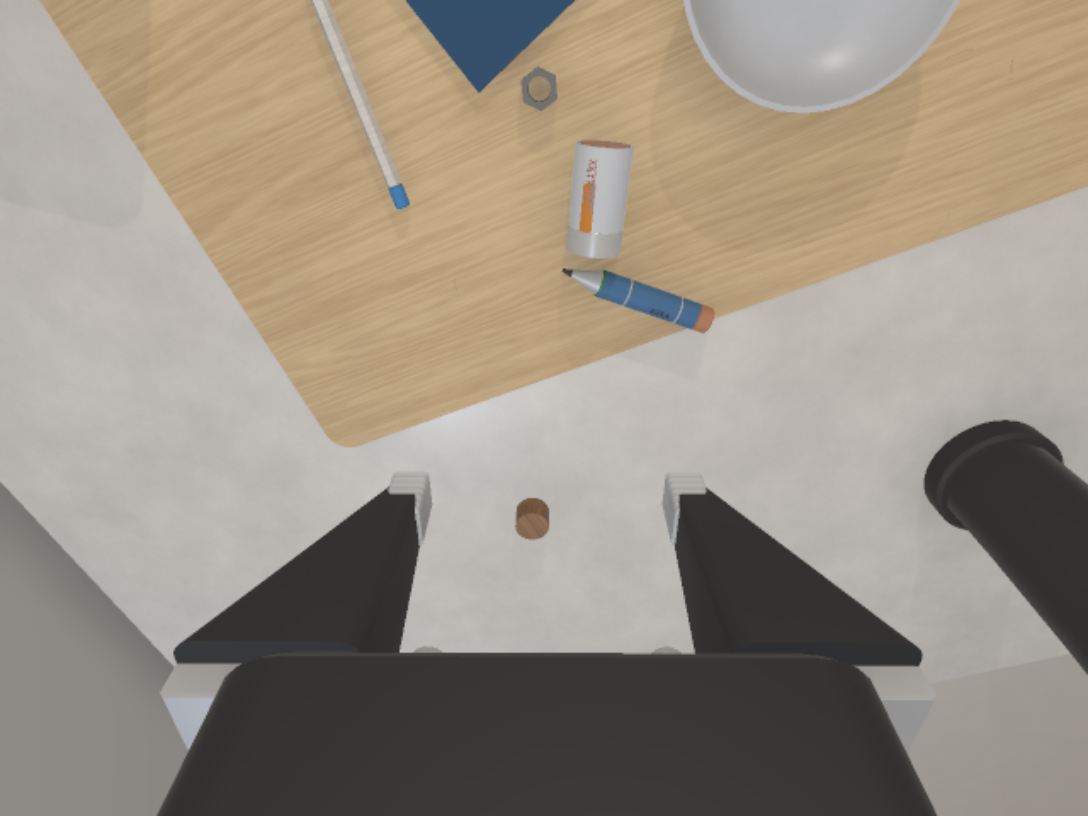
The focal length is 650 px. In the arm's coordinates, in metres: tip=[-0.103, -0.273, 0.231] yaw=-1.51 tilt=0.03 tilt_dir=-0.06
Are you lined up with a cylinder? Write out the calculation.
Cylinder: at (532, 519)
Where the gripper would land: (545, 217)
Gap right in the image ≈ -0.010 m
Gap up in the image ≈ -0.222 m
Image right, in the arm's axes = (cos(yaw), sin(yaw)) = (cos(-1.51), sin(-1.51)) = (0.061, -0.998)
Image up, in the arm's axes = (-sin(yaw), cos(yaw)) = (0.998, 0.061)
Move = gap right × image right + gap up × image up = -0.010 × (0.061, -0.998) + (-0.222) × (0.998, 0.061) = (-0.222, -0.004) m
Goal = tip + move = (-0.103, -0.273) + (-0.222, -0.004) = (-0.325, -0.277) m
Length of the move = √((-0.222)² + (-0.004)²) = 0.222 m
Lined up (within 0.02 m)? 0.222 ≥ 0.02, so no
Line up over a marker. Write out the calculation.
Marker: at (645, 298)
Where the gripper would land: (545, 217)
Gap right in the image ≈ 0.062 m
Gap up in the image ≈ -0.047 m
Image right, in the arm's axes = (cos(yaw), sin(yaw)) = (cos(-1.51), sin(-1.51)) = (0.061, -0.998)
Image up, in the arm's axes = (-sin(yaw), cos(yaw)) = (0.998, 0.061)
Move = gap right × image right + gap up × image up = 0.062 × (0.061, -0.998) + (-0.047) × (0.998, 0.061) = (-0.043, -0.065) m
Goal = tip + move = (-0.103, -0.273) + (-0.043, -0.065) = (-0.146, -0.338) m
Length of the move = √((-0.043)² + (-0.065)²) = 0.078 m
Lined up before the move (within 0.02 m)? 0.078 ≥ 0.02, so no
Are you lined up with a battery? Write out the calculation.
Battery: at (599, 198)
Where the gripper would land: (545, 217)
Gap right in the image ≈ 0.030 m
Gap up in the image ≈ 0.018 m
Image right, in the arm's axes = (cos(yaw), sin(yaw)) = (cos(-1.51), sin(-1.51)) = (0.061, -0.998)
Image up, in the arm's axes = (-sin(yaw), cos(yaw)) = (0.998, 0.061)
Move = gap right × image right + gap up × image up = 0.030 × (0.061, -0.998) + 0.018 × (0.998, 0.061) = (0.020, -0.029) m
Goal = tip + move = (-0.103, -0.273) + (0.020, -0.029) = (-0.083, -0.302) m
Length of the move = √(0.020² + (-0.029)²) = 0.035 m
Lined up (within 0.02 m)? 0.035 ≥ 0.02, so no
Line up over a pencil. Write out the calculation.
Pencil: at (361, 101)
Where the gripper would land: (545, 217)
Gap right in the image ≈ -0.103 m
Gap up in the image ≈ 0.066 m
Image right, in the arm's axes = (cos(yaw), sin(yaw)) = (cos(-1.51), sin(-1.51)) = (0.061, -0.998)
Image up, in the arm's axes = (-sin(yaw), cos(yaw)) = (0.998, 0.061)
Move = gap right × image right + gap up × image up = -0.103 × (0.061, -0.998) + 0.066 × (0.998, 0.061) = (0.060, 0.107) m
Goal = tip + move = (-0.103, -0.273) + (0.060, 0.107) = (-0.043, -0.166) m
Length of the move = √(0.060² + 0.107²) = 0.123 m
Lined up before the move (within 0.02 m)? 0.123 ≥ 0.02, so no
